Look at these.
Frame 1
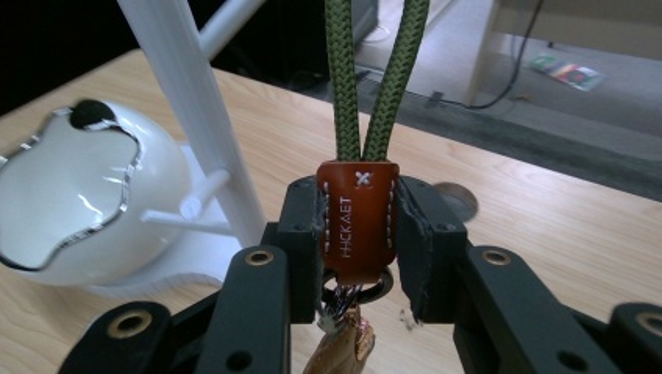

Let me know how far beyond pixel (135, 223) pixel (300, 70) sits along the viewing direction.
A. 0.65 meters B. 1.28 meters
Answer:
B.
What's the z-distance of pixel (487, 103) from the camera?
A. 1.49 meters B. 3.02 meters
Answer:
A.
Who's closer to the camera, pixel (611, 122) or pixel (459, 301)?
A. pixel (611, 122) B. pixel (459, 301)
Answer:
B.
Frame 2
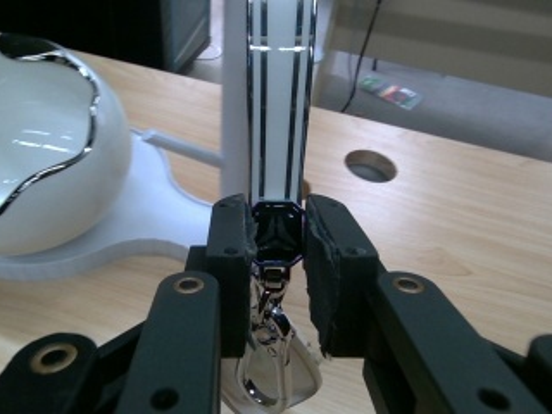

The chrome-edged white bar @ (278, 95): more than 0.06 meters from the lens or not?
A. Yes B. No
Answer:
A.
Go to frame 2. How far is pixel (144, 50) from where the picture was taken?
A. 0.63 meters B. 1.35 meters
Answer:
B.
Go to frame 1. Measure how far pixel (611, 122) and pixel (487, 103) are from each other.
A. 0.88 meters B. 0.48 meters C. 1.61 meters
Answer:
B.
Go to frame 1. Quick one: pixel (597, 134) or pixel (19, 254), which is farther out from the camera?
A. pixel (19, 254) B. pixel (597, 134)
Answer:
B.
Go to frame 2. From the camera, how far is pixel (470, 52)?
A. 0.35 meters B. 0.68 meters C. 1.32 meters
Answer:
C.
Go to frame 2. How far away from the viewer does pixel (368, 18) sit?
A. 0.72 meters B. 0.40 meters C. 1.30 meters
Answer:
C.
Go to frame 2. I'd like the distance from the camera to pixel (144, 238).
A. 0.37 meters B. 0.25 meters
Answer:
B.
